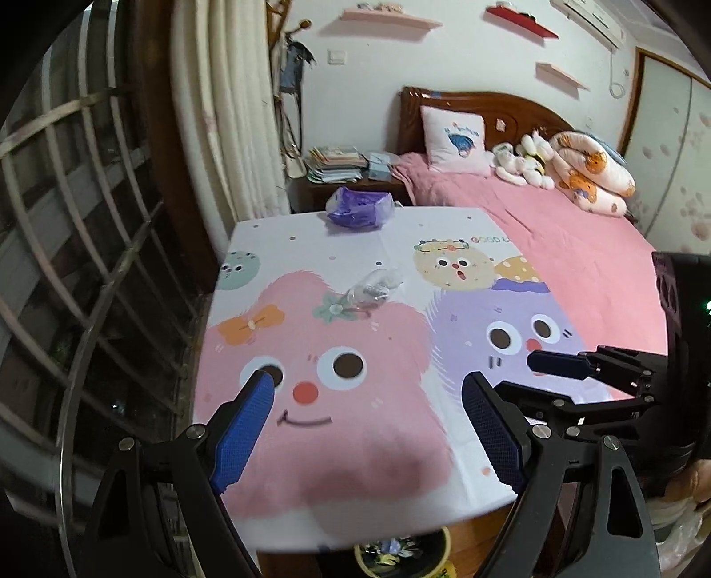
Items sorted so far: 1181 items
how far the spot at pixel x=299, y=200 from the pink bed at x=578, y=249 1370 mm
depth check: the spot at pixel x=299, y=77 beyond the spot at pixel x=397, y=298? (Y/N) Y
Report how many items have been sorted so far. 1181 items
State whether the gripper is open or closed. The gripper is open.
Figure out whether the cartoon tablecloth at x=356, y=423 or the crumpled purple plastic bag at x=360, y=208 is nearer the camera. the cartoon tablecloth
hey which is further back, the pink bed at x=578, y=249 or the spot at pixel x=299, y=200 the spot at pixel x=299, y=200
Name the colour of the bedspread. The bedspread is pink.
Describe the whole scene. A gripper is held over a table with a cartoon-monster cover in a bedroom, with a crumpled purple bag and a clear plastic item on the table. Behind it are a bed with a wooden headboard, soft toys and a pillow, and a small stand stacked with books and papers. A barred window and a pale curtain are on the left.
